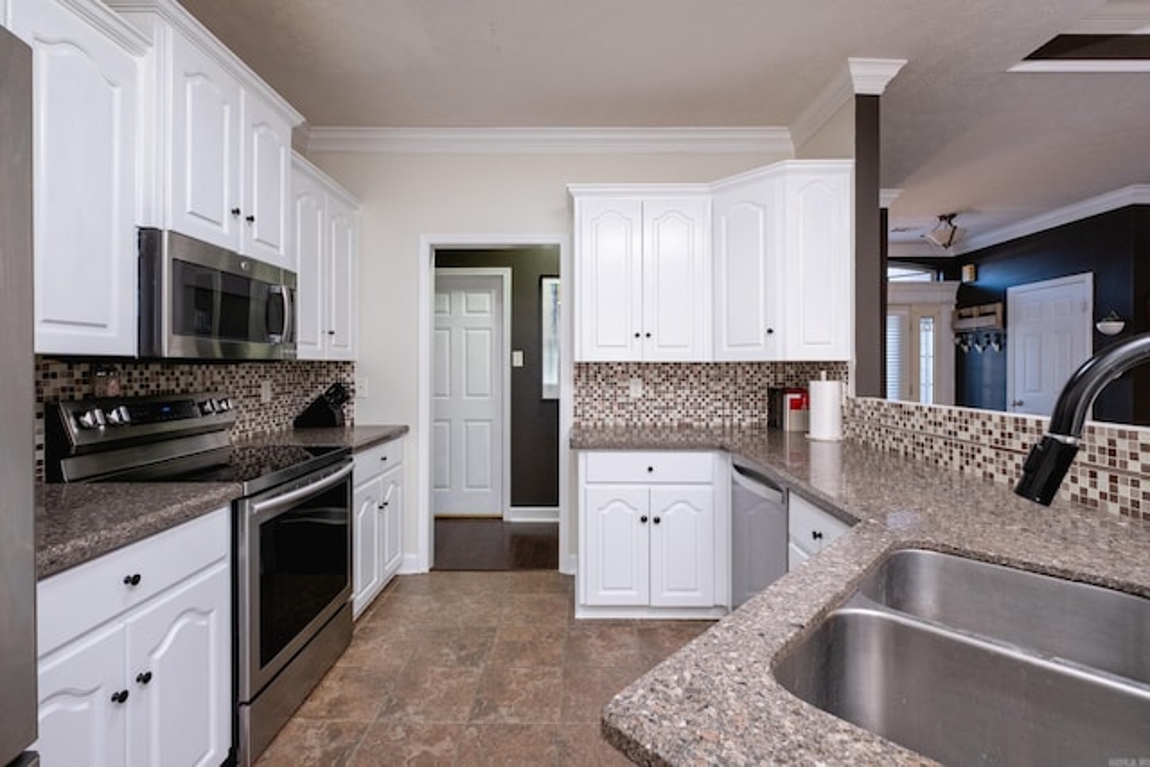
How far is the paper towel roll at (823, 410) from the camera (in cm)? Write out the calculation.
Edge pixels: (826, 380), (825, 441)
True size ≈ 28.7 cm
Size in pixels = sqrt((826 - 825)^2 + (441 - 380)^2) = 61 px
Focal length ≈ 560 px
Distance from the camera = focal length * true size / size in pixels = 560 * 28.7 / 61 = 263.5 cm
